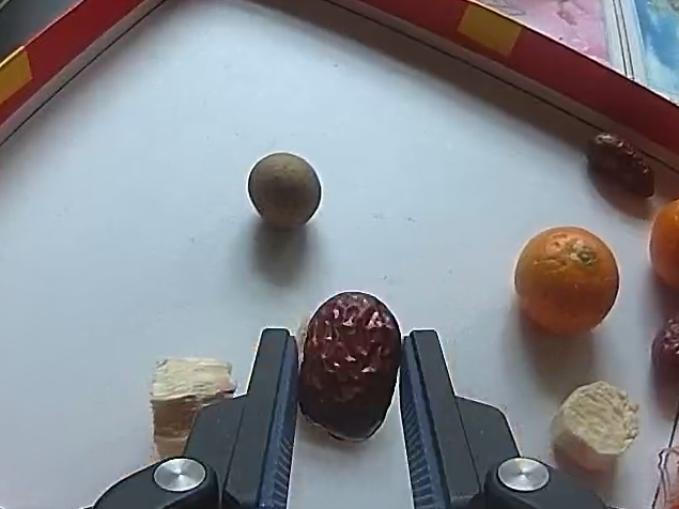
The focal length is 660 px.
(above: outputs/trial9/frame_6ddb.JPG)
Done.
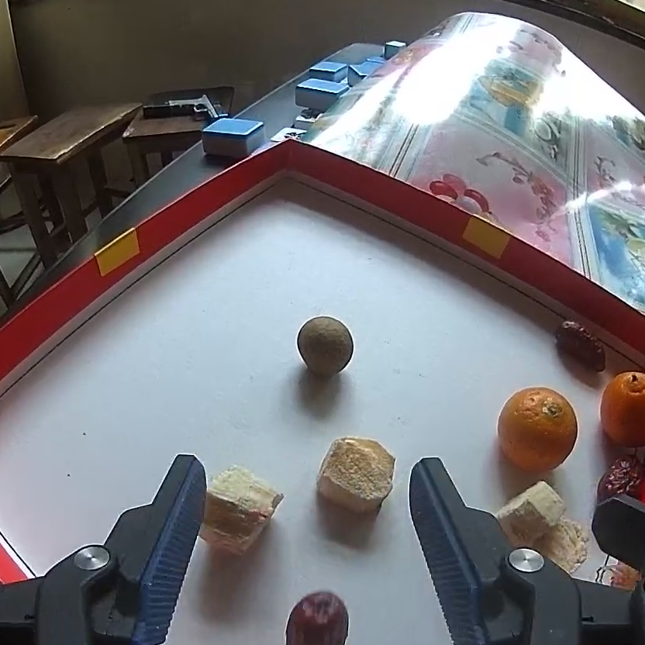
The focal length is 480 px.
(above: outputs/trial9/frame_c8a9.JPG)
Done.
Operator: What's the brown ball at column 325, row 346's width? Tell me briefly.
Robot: Best guess: 0.021m.
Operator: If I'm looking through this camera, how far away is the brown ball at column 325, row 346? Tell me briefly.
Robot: Maybe 0.184m.
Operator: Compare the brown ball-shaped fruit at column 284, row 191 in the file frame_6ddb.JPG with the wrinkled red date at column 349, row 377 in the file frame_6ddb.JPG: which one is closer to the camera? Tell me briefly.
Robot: The wrinkled red date.
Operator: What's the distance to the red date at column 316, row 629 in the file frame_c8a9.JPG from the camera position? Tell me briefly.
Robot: Maybe 0.117m.
